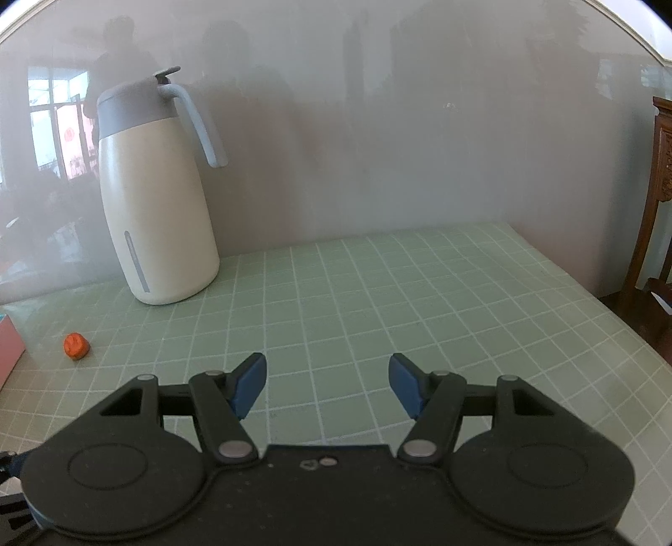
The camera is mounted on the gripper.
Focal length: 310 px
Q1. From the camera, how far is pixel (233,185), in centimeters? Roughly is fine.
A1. I'd estimate 41 cm.

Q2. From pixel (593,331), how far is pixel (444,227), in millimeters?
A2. Roughly 286 mm.

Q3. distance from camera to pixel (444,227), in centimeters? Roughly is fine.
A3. Close to 47 cm.

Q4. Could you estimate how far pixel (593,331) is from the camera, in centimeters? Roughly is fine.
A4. Its depth is about 23 cm.

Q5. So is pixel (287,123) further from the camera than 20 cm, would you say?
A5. yes

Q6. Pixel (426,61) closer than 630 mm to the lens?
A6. yes

